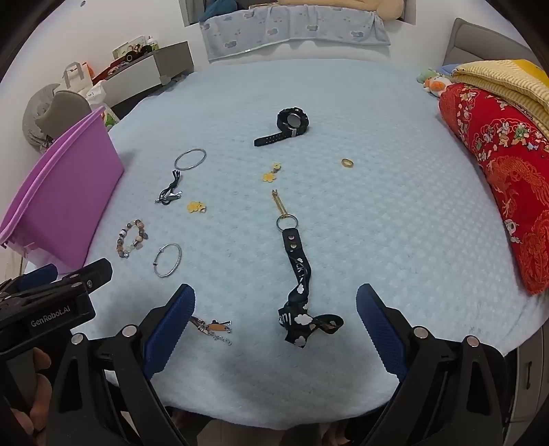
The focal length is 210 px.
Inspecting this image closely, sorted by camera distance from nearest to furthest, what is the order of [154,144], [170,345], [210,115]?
1. [170,345]
2. [154,144]
3. [210,115]

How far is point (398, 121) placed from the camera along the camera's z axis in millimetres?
444

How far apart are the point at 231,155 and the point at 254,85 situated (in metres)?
0.480

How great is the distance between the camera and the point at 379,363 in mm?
179

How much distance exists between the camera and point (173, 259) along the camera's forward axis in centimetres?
26.9

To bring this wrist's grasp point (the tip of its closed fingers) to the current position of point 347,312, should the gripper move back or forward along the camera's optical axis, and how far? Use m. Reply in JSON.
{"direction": "forward", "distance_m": 0.085}

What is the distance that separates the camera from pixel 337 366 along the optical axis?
184mm

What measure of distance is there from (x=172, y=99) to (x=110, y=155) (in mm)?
536

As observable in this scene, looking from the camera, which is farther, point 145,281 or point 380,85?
point 380,85

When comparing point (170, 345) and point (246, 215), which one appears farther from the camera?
point (246, 215)

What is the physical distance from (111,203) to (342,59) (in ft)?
4.491

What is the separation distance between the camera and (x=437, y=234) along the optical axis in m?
0.252

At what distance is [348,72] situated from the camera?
28.39 inches

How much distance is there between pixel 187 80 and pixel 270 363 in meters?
1.362

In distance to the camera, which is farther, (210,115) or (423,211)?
(210,115)

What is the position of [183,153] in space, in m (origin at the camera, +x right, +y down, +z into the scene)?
(-0.207, -0.182, 0.418)

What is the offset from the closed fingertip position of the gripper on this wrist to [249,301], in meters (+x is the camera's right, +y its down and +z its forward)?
(-0.031, 0.040, 0.102)

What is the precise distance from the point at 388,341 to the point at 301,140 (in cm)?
40.0

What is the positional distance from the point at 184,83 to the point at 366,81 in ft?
3.018

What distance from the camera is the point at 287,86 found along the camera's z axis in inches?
23.82

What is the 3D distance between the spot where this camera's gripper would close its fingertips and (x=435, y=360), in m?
0.098

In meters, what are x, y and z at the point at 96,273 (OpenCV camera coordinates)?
(-0.136, 0.029, 0.115)

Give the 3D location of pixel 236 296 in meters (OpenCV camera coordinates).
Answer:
(-0.046, 0.073, 0.235)

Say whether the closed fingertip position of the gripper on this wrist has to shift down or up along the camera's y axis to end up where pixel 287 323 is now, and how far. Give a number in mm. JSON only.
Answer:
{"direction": "down", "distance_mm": 40}

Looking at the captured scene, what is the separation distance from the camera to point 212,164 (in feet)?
1.236

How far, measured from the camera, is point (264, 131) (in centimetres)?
42.5

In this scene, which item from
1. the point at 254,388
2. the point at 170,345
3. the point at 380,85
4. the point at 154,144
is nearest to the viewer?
the point at 170,345
